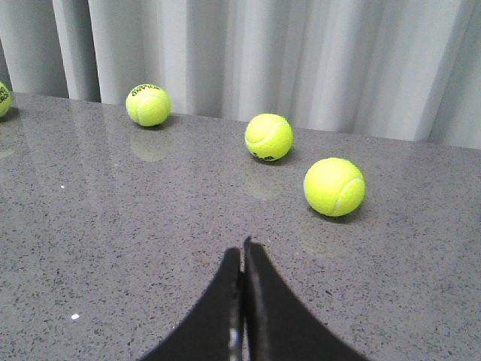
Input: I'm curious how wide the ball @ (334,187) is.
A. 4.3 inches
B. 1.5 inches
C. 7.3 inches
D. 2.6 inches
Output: D
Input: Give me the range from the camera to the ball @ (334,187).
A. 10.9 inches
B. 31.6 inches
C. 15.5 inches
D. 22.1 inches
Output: C
